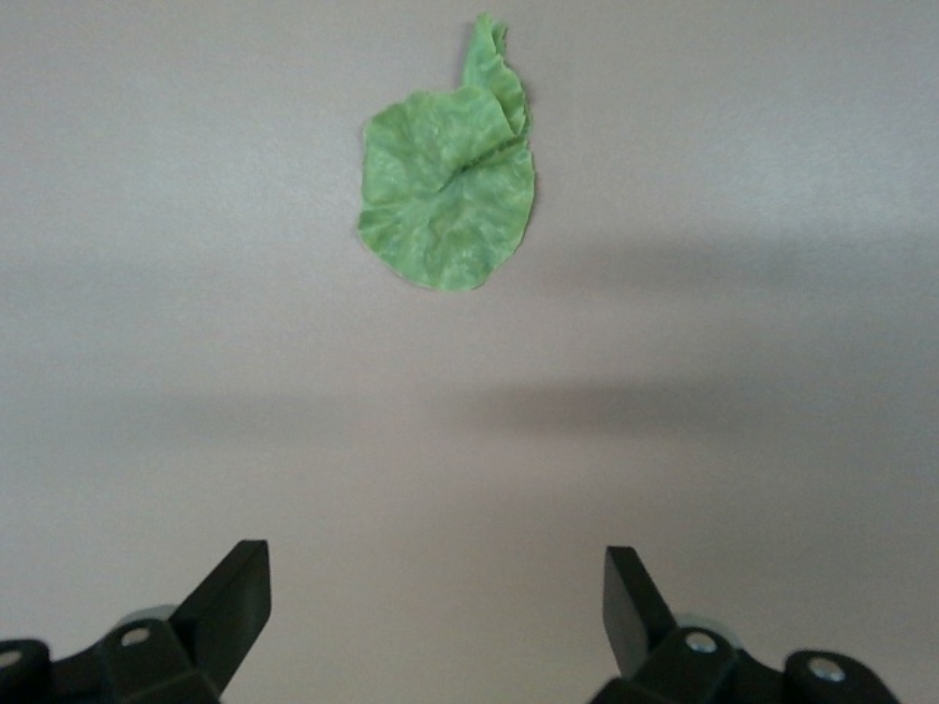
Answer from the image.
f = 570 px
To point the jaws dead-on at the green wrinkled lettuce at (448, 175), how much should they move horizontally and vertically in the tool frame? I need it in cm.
Left by 0.5cm, up by 15.3cm.
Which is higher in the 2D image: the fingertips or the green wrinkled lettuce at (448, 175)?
The green wrinkled lettuce at (448, 175).
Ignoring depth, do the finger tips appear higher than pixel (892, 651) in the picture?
Yes.
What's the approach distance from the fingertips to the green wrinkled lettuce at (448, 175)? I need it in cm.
Approximately 17.9cm.
